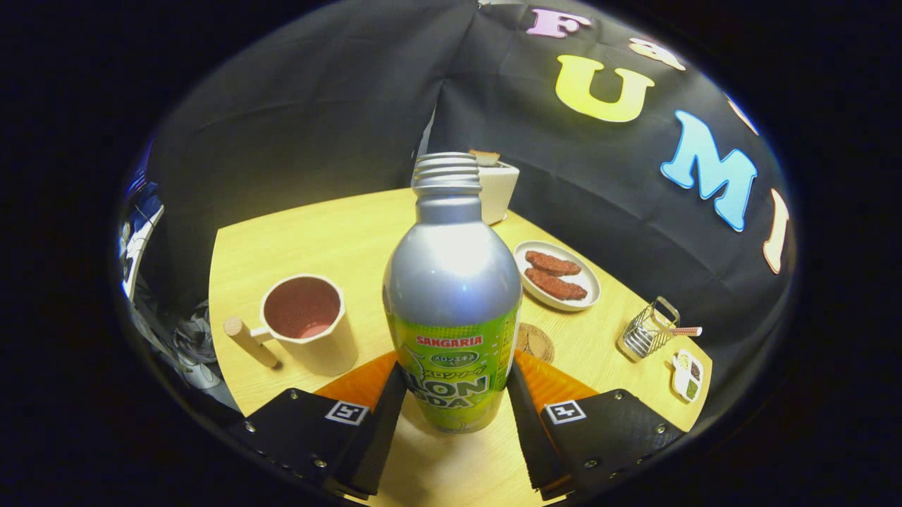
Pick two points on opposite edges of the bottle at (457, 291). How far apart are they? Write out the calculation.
Real size ≈ 5.6 cm
Edges: (385, 308), (519, 277)
Size in the image = √((519 - 385)² + (308 - 277)²) = 138 px
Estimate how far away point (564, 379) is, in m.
0.097
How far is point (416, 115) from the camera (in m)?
0.772
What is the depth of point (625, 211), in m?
0.482
